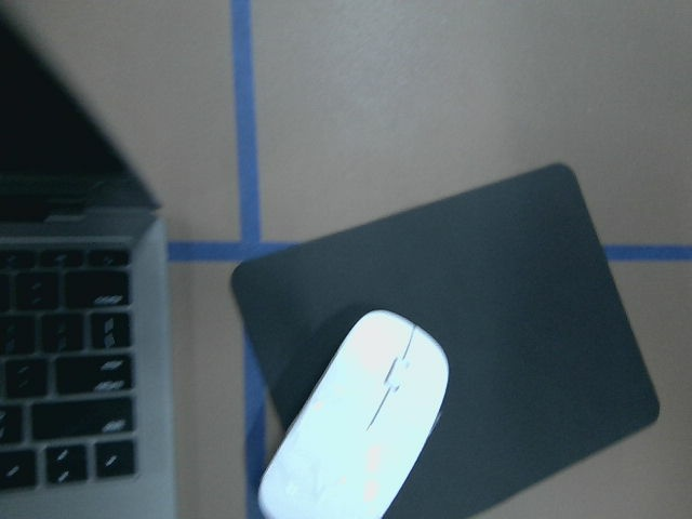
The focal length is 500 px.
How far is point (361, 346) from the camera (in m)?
0.261
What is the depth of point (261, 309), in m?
0.255
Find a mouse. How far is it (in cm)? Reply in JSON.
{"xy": [344, 458], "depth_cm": 25.5}
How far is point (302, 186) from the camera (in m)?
0.265
